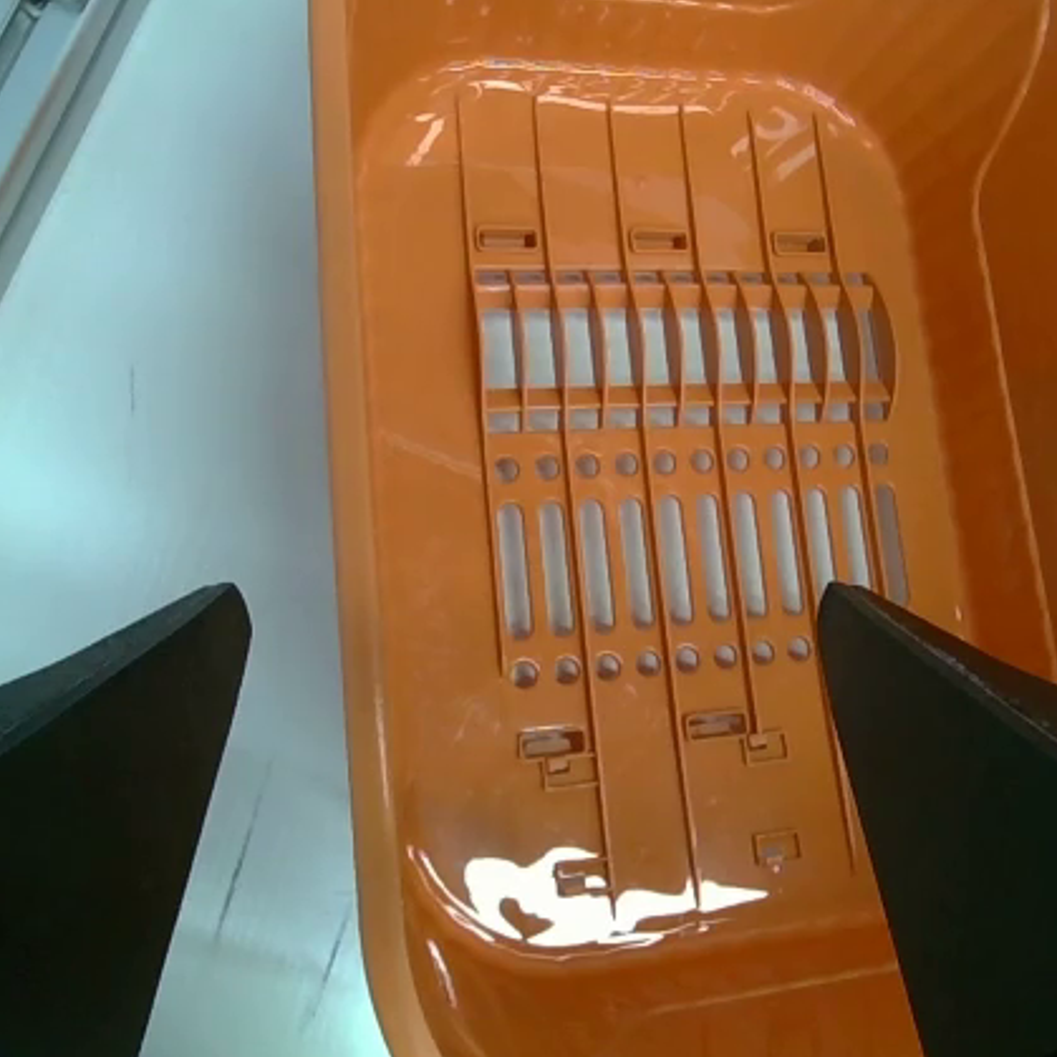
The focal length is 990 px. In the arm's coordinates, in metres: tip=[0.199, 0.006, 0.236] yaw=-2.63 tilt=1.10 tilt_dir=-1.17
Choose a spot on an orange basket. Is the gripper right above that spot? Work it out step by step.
Orange basket: pixel (372, 626)
Where the gripper would land: (412, 657)
Offset right in the image ≈ -0.021 m
Offset up in the image ≈ 0.000 m
Image right, in the arm's axes = (cos(yaw), sin(yaw)) = (cos(-2.63), sin(-2.63)) = (-0.872, -0.490)
Image up, in the arm's axes = (-sin(yaw), cos(yaw)) = (0.490, -0.872)
Move = offset right × image right + offset up × image up = -0.021 × (-0.872, -0.490) + 0.000 × (0.490, -0.872) = (0.018, 0.010) m
Goal = tip + move = (0.199, 0.006) + (0.018, 0.010) = (0.217, 0.016) m
Distance to move = √(0.018² + 0.010²) = 0.021 m
Lined up (within 0.02 m)? 0.021 ≥ 0.02, so no
